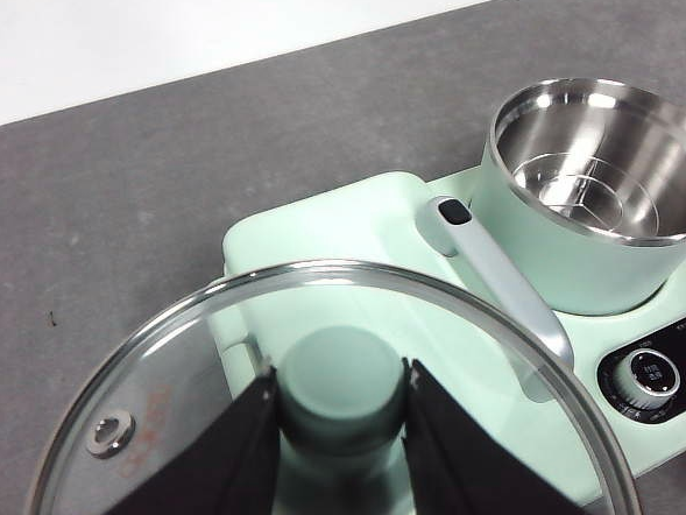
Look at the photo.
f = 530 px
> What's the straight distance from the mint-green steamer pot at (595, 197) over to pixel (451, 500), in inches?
About 15.5 inches.
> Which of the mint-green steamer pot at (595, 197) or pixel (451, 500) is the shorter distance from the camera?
Pixel (451, 500).
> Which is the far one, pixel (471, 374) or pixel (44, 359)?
Pixel (44, 359).
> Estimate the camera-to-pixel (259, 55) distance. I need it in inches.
About 25.8 inches.
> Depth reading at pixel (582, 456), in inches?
About 6.2 inches.
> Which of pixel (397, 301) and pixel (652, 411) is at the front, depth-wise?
Pixel (397, 301).
